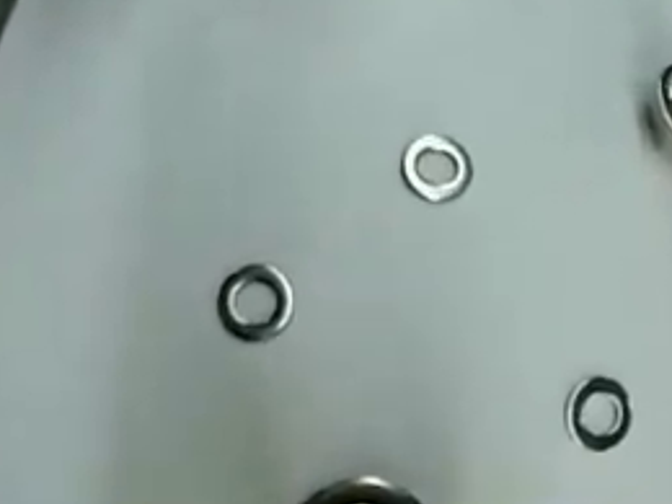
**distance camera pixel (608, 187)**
~0.143 m.

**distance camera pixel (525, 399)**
~0.126 m.

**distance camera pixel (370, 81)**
~0.155 m.

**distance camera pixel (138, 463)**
~0.124 m.

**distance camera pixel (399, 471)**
~0.122 m.

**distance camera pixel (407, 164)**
~0.146 m.

